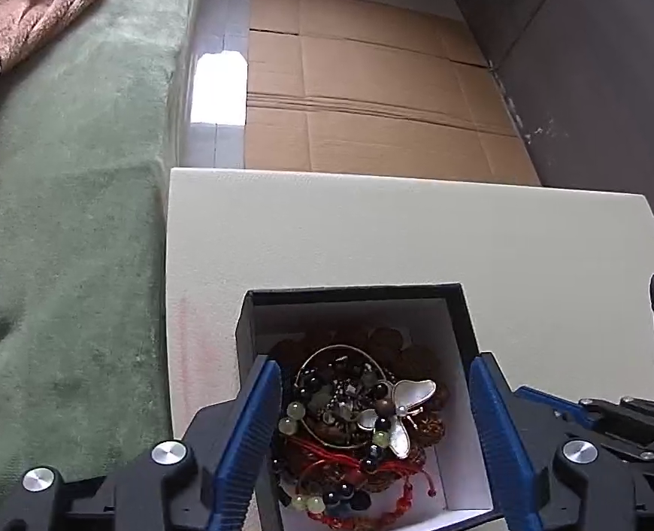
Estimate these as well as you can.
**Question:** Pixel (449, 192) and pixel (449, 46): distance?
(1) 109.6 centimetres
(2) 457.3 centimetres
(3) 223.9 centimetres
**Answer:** 1

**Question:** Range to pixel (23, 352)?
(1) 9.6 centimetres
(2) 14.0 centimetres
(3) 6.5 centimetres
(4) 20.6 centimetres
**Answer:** 4

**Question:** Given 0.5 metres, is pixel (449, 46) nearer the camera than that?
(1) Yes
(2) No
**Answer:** 2

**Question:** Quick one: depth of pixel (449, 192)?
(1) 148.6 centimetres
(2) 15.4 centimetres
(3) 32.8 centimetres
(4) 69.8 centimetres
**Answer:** 3

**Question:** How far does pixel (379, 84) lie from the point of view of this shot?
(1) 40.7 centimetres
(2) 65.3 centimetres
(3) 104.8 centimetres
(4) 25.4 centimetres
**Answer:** 3

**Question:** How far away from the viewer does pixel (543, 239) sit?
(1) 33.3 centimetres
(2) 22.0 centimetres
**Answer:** 1

